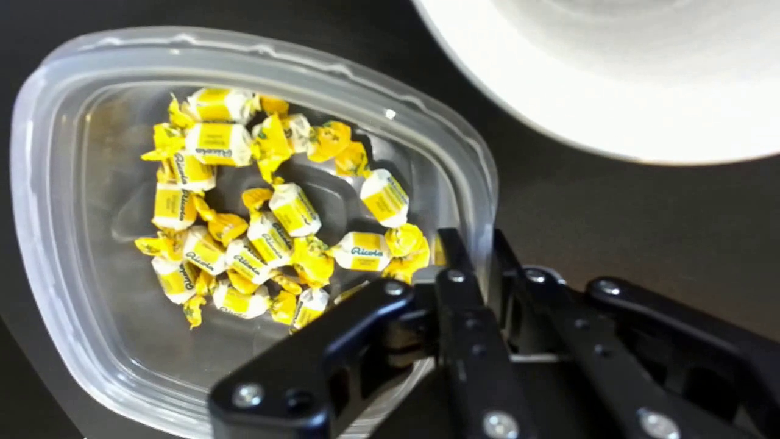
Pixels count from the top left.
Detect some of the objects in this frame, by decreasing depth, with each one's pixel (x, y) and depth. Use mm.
yellow wrapped candy: [192, 307], 223 mm
yellow wrapped candy: [283, 308], 223 mm
yellow wrapped candy: [226, 299], 218 mm
yellow wrapped candy: [177, 279], 213 mm
yellow wrapped candy: [313, 266], 208 mm
yellow wrapped candy: [168, 244], 207 mm
yellow wrapped candy: [359, 251], 207 mm
yellow wrapped candy: [200, 249], 207 mm
yellow wrapped candy: [225, 228], 204 mm
yellow wrapped candy: [175, 210], 200 mm
yellow wrapped candy: [407, 241], 197 mm
yellow wrapped candy: [289, 203], 195 mm
yellow wrapped candy: [353, 160], 194 mm
yellow wrapped candy: [382, 194], 190 mm
yellow wrapped candy: [333, 137], 189 mm
yellow wrapped candy: [270, 147], 186 mm
yellow wrapped candy: [206, 104], 181 mm

